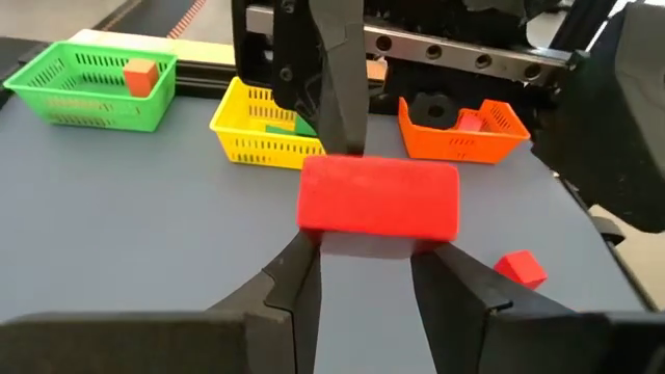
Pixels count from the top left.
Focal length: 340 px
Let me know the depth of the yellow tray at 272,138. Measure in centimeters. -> ~35.5 centimeters
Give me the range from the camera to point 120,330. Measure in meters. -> ~0.035 meters
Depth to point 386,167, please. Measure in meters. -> ~0.065 meters
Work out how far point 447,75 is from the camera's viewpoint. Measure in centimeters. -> ~14.9 centimeters
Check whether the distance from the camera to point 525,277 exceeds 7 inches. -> yes
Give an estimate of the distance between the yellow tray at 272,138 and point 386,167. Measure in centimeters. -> ~30.3 centimeters
